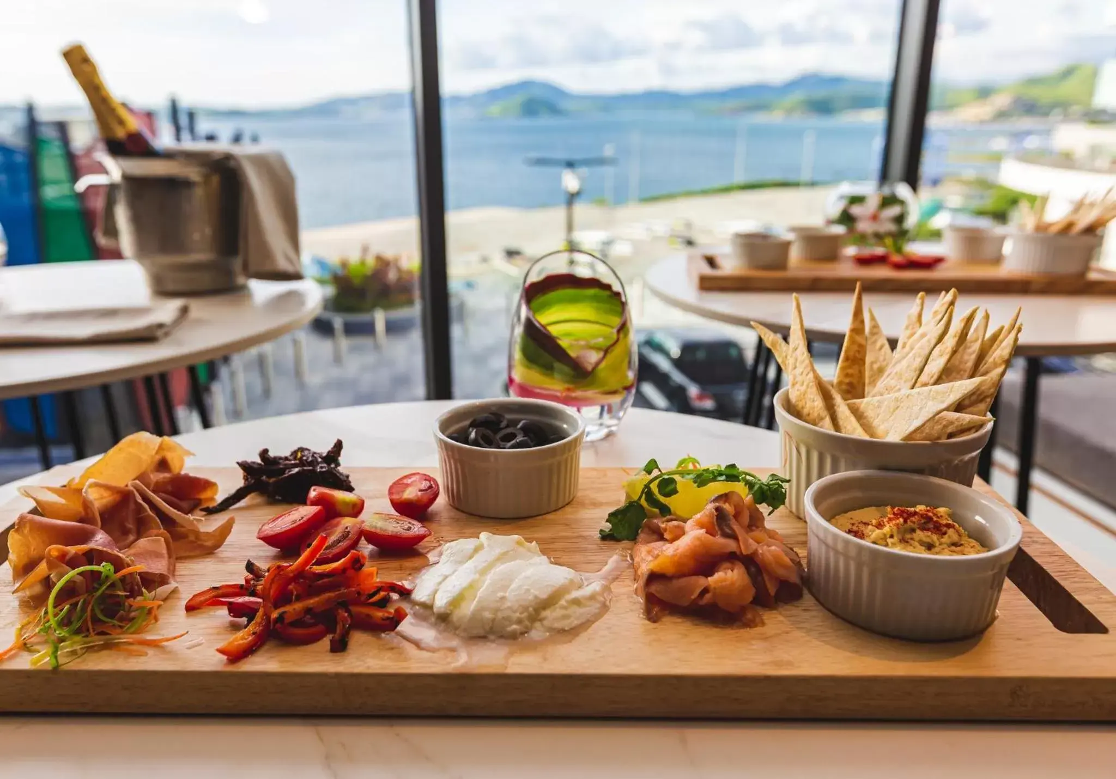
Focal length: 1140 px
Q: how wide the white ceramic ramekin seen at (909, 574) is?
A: 9.1 cm
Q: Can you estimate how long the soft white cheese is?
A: 9.0 cm
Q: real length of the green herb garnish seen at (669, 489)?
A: 10.1 cm
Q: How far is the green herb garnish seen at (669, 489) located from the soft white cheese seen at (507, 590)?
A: 12.6 cm
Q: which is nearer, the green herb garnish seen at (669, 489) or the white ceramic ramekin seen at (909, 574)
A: the white ceramic ramekin
